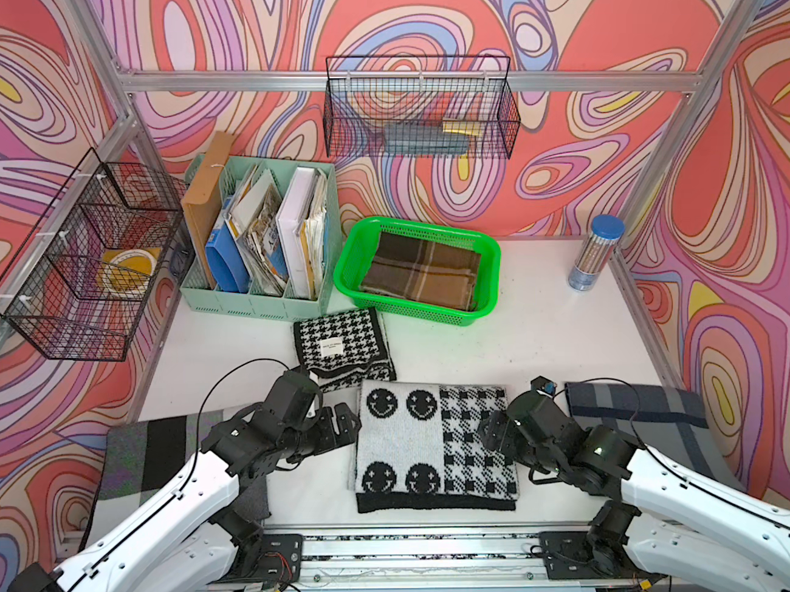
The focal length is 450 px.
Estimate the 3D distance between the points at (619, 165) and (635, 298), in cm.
34.4
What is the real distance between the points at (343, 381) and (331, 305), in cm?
23.0
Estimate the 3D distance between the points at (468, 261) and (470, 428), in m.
0.427
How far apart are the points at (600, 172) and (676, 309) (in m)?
0.371
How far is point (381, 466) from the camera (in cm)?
80.2
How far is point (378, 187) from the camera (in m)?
1.146
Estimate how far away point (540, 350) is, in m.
1.013
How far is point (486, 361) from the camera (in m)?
1.000
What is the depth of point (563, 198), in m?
1.163
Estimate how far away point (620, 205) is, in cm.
118.6
